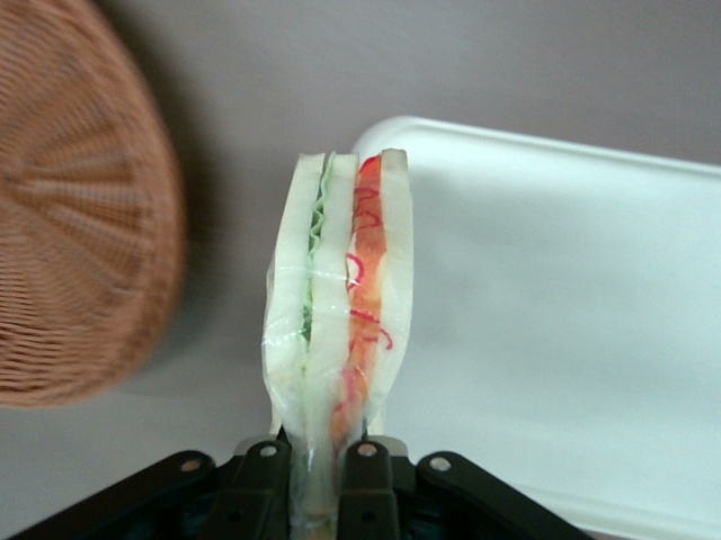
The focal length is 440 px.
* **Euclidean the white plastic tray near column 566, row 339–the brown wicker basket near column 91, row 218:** 318 millimeters
